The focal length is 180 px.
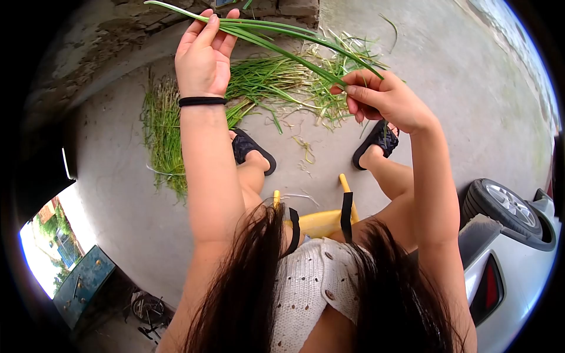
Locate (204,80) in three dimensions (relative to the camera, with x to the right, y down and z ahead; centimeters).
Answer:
(-8.7, -9.6, 14.8)

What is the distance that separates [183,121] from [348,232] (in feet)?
1.436

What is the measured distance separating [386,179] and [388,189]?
0.030 meters

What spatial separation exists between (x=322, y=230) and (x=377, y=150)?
33.3 centimetres

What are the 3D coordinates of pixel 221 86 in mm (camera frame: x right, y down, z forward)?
(-77, -100, 173)

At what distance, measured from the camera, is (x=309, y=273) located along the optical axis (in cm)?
22.2

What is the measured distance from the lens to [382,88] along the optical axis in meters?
0.181

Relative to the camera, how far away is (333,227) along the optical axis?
54.7 cm

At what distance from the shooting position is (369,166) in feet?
1.853

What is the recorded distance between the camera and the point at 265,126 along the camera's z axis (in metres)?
0.697

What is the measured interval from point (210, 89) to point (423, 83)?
0.817 meters

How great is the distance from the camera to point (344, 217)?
0.471 metres

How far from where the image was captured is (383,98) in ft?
0.573

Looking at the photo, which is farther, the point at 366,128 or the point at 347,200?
the point at 366,128

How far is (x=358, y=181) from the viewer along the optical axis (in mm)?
756

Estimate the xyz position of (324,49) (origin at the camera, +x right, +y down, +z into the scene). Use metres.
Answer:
(0.127, -0.481, 0.550)

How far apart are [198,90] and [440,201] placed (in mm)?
323

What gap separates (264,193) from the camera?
817 millimetres

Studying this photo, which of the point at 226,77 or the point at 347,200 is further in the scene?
the point at 347,200

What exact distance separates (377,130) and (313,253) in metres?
0.533

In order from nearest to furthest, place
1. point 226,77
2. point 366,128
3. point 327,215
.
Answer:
point 226,77, point 327,215, point 366,128

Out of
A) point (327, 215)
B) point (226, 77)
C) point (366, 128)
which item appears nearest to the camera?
point (226, 77)
